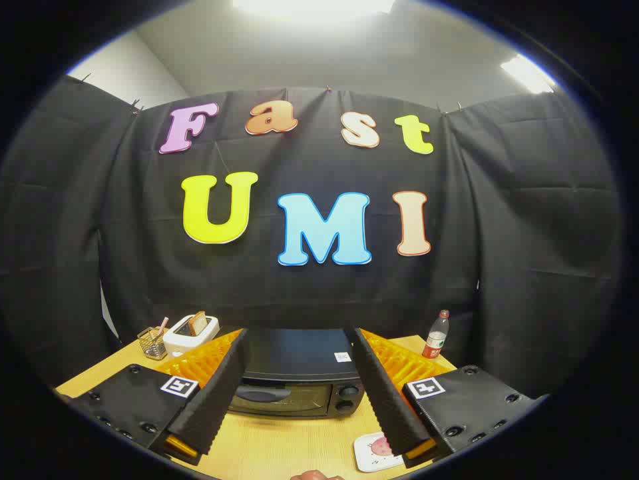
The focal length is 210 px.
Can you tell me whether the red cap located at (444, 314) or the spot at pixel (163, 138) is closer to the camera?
Going with the red cap located at (444, 314).
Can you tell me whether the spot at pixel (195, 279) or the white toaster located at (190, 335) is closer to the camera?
Going with the white toaster located at (190, 335).
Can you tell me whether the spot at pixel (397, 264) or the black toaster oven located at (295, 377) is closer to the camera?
Going with the black toaster oven located at (295, 377).
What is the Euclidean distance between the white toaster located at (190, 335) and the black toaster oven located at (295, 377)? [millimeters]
Approximately 356 millimeters.
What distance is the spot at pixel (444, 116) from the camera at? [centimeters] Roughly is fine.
That's 86 centimeters.
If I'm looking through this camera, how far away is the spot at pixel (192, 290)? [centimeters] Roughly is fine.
Somewhere near 68 centimeters.
